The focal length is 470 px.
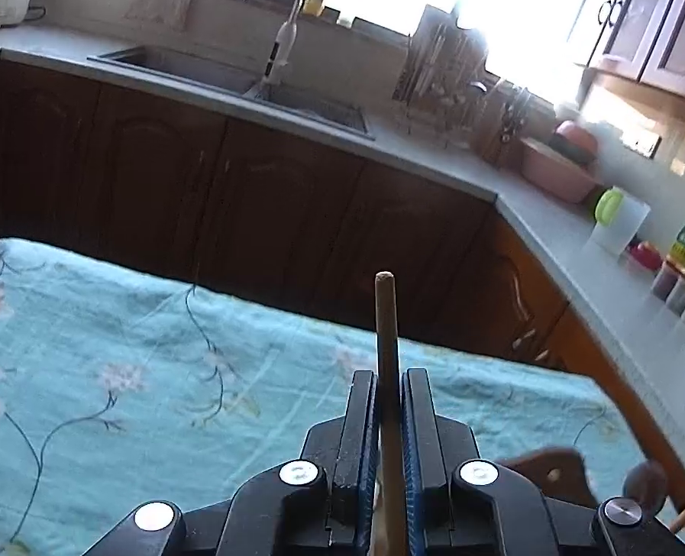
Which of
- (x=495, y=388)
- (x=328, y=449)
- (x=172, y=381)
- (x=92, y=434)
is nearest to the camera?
(x=328, y=449)

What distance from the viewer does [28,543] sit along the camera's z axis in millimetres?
213

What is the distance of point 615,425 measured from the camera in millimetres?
532

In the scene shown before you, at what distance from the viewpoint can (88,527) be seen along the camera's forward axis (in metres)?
0.24

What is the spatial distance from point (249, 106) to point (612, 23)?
1177 millimetres

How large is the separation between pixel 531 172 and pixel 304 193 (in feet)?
2.72

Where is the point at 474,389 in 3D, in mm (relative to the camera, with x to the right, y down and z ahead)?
(147, 127, 507)

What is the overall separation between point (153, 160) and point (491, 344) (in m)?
0.94

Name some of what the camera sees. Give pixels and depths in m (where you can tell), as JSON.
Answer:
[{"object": "thin wooden chopstick", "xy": [384, 323]}, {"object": "teal floral cloth", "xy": [63, 373], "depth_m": 0.339}, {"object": "grey L-shaped counter", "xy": [645, 303], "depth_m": 0.864}, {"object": "sink", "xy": [247, 87]}, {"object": "pink bowl", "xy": [560, 166], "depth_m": 1.422}]

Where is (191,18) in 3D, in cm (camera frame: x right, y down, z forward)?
(-53.6, -87.6, 138.3)

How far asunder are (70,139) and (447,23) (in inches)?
46.72

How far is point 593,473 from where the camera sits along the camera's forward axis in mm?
441

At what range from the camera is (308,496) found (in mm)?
77

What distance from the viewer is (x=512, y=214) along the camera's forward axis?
1.08 meters

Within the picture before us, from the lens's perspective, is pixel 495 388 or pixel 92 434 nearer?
pixel 92 434

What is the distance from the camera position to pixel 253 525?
0.223ft

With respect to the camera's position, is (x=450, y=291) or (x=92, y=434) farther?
(x=450, y=291)

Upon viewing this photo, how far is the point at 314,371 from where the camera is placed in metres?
0.46
